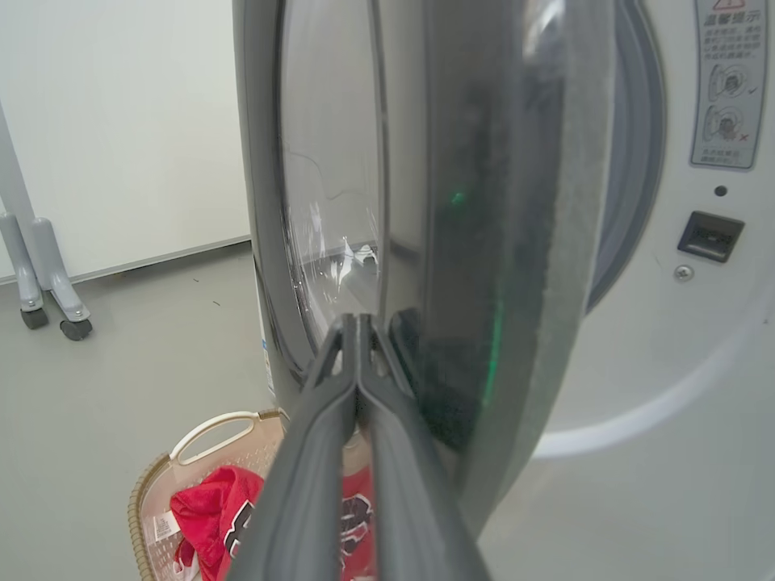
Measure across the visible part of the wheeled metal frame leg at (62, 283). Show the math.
Physical span ≈ 29.6 cm
Endpoints: (41, 217), (81, 339)
Apparent span = √((81 − 41)² + (339 − 217)²) = 128 px
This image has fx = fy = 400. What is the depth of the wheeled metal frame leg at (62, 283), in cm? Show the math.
Distance = focal length × physical span / apparent span = 400 × 29.6 / 128 = 92.5 cm
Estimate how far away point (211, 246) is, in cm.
116.5
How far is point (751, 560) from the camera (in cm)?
19.4
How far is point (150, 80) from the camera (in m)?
0.902
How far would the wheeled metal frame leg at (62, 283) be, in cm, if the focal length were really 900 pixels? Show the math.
Distance = focal length × physical span / apparent span = 900 × 29.6 / 128 = 208.1 cm
